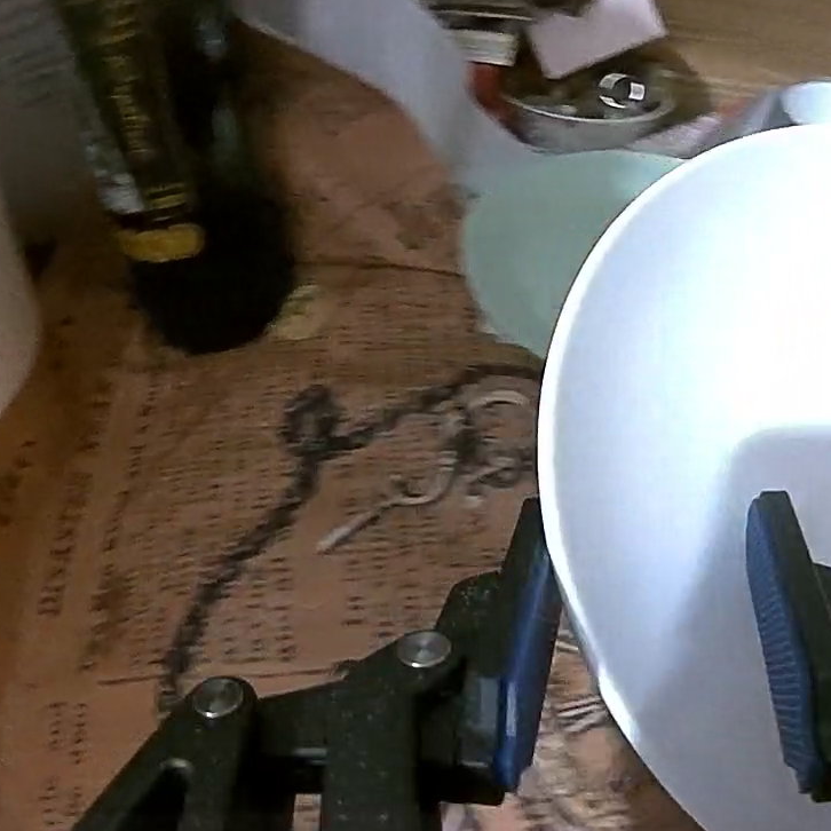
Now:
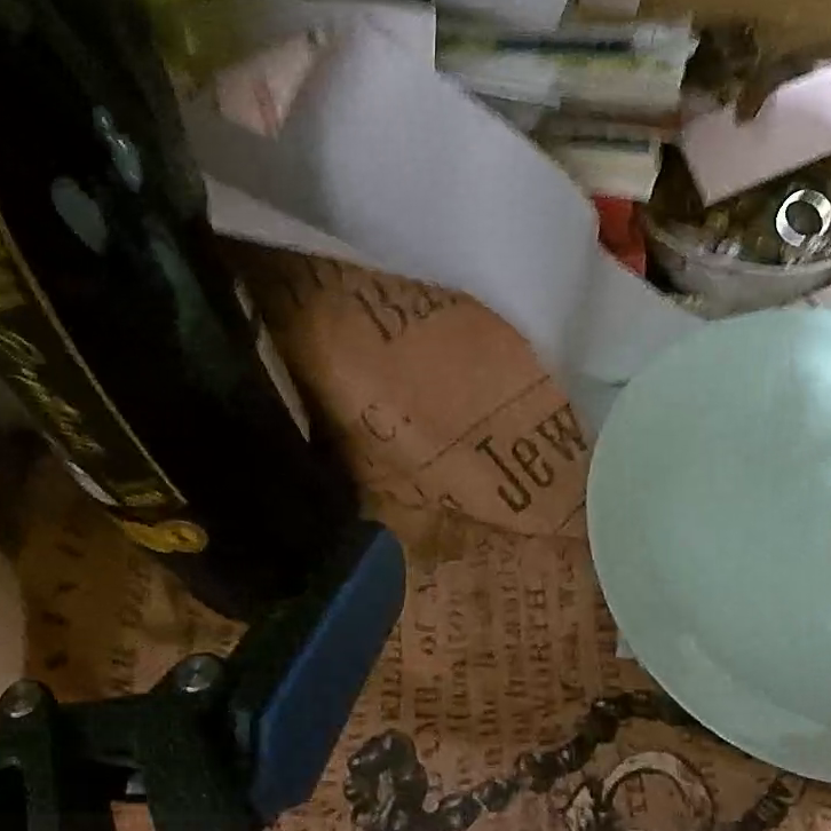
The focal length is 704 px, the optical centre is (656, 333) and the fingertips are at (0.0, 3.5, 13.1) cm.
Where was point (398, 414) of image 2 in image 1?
[333, 183]
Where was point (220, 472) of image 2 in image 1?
[221, 190]
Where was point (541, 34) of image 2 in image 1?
out of view
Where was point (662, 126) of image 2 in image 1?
[520, 16]
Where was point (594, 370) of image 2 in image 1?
[464, 179]
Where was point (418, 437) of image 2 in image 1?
[344, 199]
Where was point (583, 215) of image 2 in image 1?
[465, 73]
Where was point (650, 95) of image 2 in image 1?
out of view
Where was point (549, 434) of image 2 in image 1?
[436, 204]
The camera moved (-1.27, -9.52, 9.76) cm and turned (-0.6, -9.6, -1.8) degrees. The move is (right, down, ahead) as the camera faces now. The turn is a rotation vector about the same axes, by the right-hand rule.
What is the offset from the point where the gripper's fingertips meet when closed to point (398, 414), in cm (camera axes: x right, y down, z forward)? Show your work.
Match in image 1: (333, 183)
Lens distortion: too large to triangulate
Depth by eye ≈ 19.7 cm
Right of the camera ≈ -7.6 cm
Down from the camera ≈ 2.4 cm
Offset = (right, down, depth) − fingertips = (-7.6, 2.4, 19.7) − (0.0, 3.5, 13.1) = (-7.6, -1.1, 6.6) cm
Between the fingers? no
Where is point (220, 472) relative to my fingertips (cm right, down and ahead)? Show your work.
Match in image 1: (221, 190)
Lens distortion: too large to triangulate
Depth by eye ≈ 15.0 cm
Right of the camera ≈ -11.0 cm
Down from the camera ≈ 3.5 cm
Offset = (right, down, depth) − fingertips = (-11.0, 3.5, 15.0) − (0.0, 3.5, 13.1) = (-11.0, 0.0, 1.9) cm
Between the fingers? no
